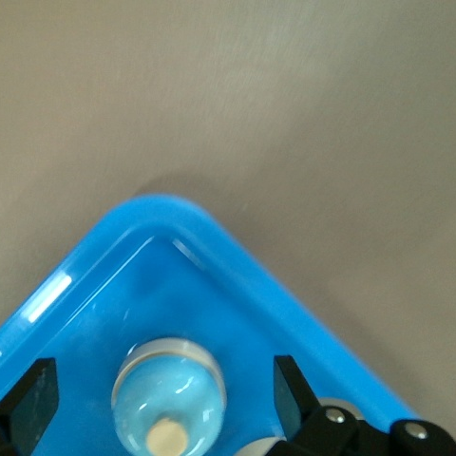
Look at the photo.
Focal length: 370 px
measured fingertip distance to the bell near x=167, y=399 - 3 centimetres
